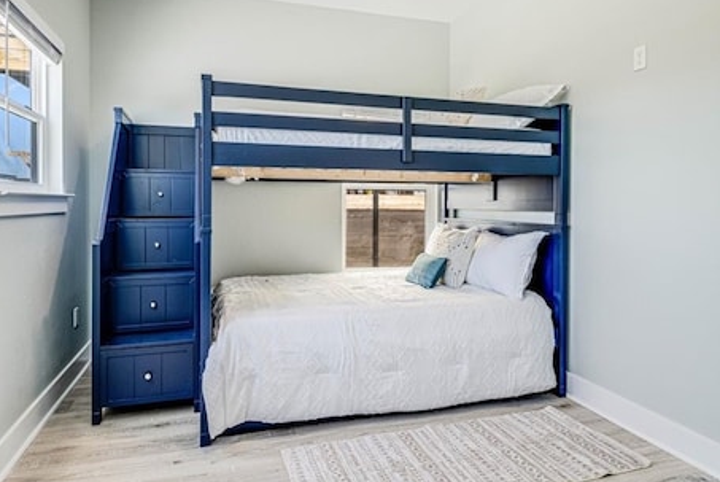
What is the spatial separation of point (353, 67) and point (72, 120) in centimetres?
211

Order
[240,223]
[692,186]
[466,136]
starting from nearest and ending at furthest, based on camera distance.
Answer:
1. [692,186]
2. [466,136]
3. [240,223]

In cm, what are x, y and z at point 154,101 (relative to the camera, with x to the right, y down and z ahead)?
(-151, -104, 335)

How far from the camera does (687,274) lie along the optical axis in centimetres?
209

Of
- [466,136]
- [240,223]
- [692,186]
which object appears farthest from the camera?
[240,223]

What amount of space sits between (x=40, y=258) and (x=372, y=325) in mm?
1720

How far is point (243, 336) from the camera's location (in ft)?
7.31

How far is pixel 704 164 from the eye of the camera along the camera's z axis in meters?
2.00

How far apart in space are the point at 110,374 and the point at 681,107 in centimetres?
302

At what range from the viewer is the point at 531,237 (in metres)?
2.76

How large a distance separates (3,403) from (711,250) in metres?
3.02

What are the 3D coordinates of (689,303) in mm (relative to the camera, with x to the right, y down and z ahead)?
(1458, 269, 2093)

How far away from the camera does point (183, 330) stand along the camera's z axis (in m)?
2.67

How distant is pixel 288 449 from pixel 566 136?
2254mm

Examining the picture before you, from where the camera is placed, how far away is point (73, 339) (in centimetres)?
291

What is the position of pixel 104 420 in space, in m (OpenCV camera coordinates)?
(-1.31, 0.91, 2.41)

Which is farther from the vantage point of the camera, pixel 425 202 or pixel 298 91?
pixel 425 202

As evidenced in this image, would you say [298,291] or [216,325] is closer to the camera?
[216,325]

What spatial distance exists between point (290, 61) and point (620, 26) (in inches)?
90.6

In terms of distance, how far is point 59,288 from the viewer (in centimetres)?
264

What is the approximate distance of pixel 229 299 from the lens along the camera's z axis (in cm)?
258

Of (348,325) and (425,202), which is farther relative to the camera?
(425,202)

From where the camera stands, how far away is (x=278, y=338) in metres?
2.26
